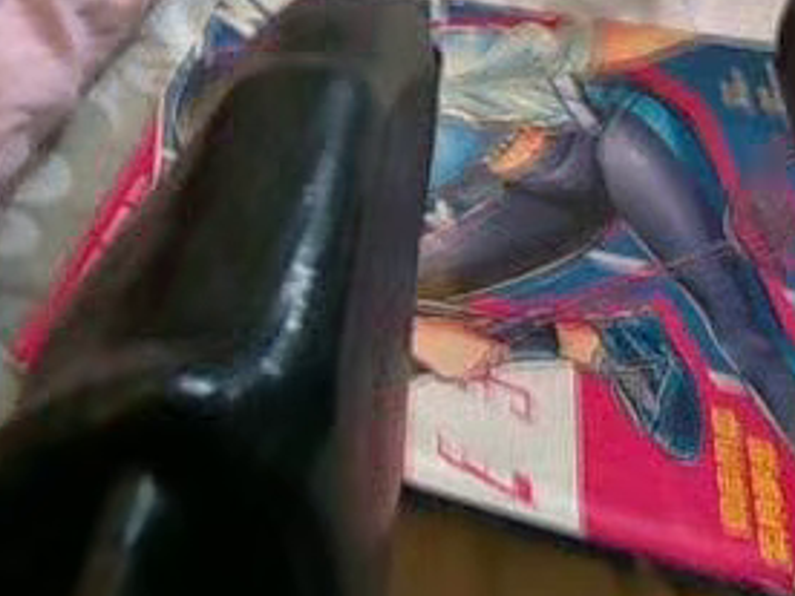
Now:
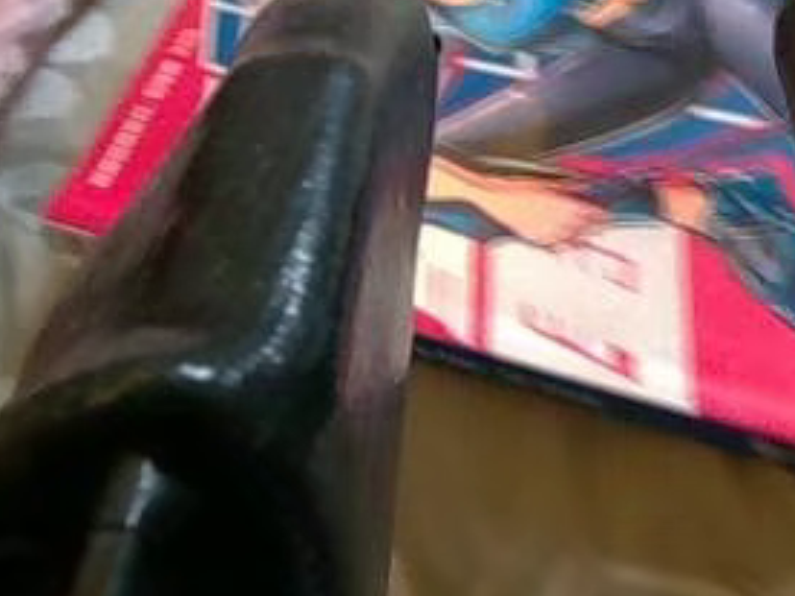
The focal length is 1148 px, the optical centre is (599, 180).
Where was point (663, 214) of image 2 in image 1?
[562, 352]
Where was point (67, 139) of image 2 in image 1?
[31, 275]
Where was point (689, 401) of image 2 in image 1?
[579, 523]
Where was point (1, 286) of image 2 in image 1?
out of view
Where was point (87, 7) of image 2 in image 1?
[48, 150]
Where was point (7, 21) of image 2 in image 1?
out of view
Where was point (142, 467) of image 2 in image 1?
on the gripper
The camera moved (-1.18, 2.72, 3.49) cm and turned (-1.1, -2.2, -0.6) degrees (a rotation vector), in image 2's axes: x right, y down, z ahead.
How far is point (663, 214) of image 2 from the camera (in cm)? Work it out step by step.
Same point in image 1: (562, 352)
Lens distortion: small
Without the rotation = (562, 352) rotated by (1.1, 2.2, 0.6) degrees = (604, 329)
Shift in y = 329 - 214 = 115 px
Pixels from centre = 329 - 180 = 149 px
Depth = (focal length * move down - pixels from centre * move ahead) / shift = (1148 * 2.72 - 149 * 3.49) / 115 = (3122.56 - 520.01) / 115 = 2602.55 / 115 = 22.6 cm
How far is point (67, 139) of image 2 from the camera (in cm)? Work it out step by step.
Same point in image 1: (31, 275)
Lens distortion: small
Without the rotation = (31, 275) rotated by (1.1, 2.2, 0.6) degrees = (85, 246)
Shift in y = 246 - 139 = 107 px
Pixels from centre = 246 - 180 = 66 px
Depth = (focal length * move down - pixels from centre * move ahead) / shift = (1148 * 2.72 - 66 * 3.49) / 107 = (3122.56 - 230.34) / 107 = 2892.22 / 107 = 27.0 cm
